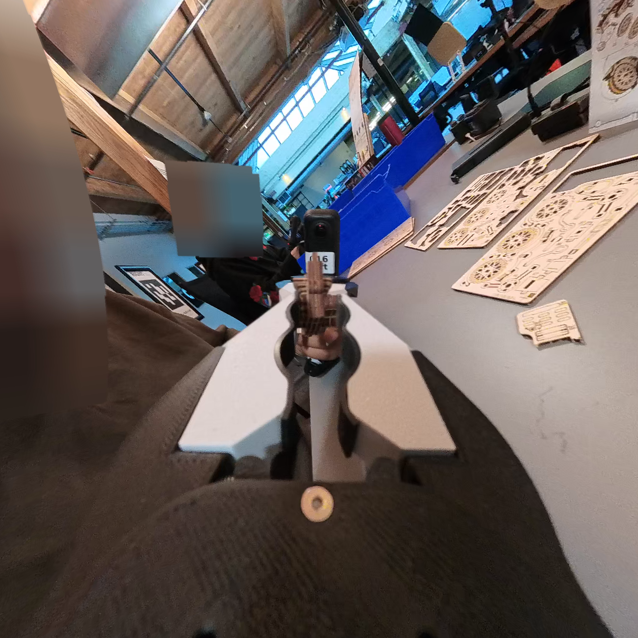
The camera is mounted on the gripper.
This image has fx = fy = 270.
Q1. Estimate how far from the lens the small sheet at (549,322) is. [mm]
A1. It's roughly 174 mm from the lens.

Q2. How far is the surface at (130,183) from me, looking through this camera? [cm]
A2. About 442.4 cm from the camera.

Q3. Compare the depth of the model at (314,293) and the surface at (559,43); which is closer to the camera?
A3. The model at (314,293) is in front.

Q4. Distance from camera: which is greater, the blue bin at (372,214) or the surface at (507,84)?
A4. It's the surface at (507,84).

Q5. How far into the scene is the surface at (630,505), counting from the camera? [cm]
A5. About 10.1 cm.

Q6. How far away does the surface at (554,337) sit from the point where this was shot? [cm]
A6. Approximately 16.4 cm.

